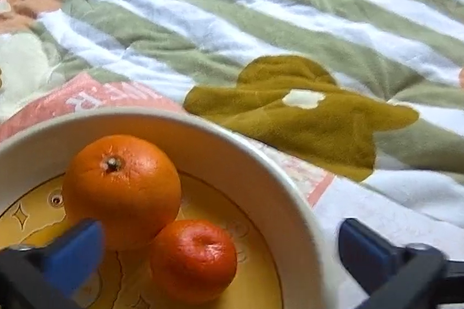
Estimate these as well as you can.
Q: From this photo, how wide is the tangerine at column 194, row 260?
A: 3.9 centimetres, roughly.
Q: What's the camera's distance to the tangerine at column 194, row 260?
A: It's 16.5 centimetres away.
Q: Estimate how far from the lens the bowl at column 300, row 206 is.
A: I'd say 18.1 centimetres.
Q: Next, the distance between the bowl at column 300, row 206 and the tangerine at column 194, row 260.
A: Close to 5.3 centimetres.
